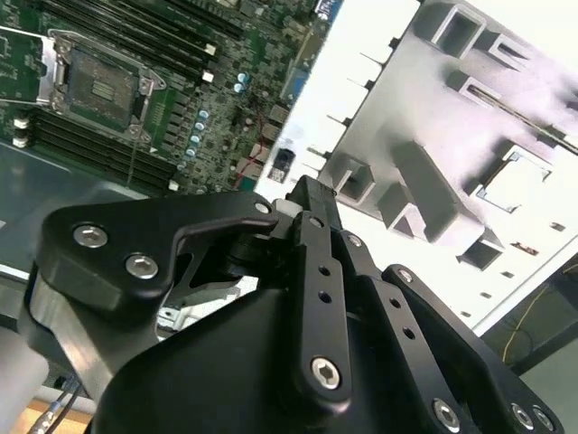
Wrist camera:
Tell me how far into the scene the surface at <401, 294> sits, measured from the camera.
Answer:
Estimated at 0.099 meters.
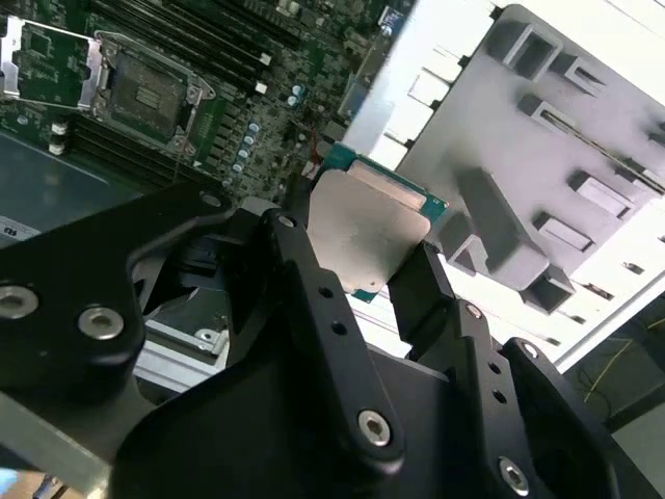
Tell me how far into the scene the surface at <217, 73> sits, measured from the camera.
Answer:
Estimated at 0.335 meters.
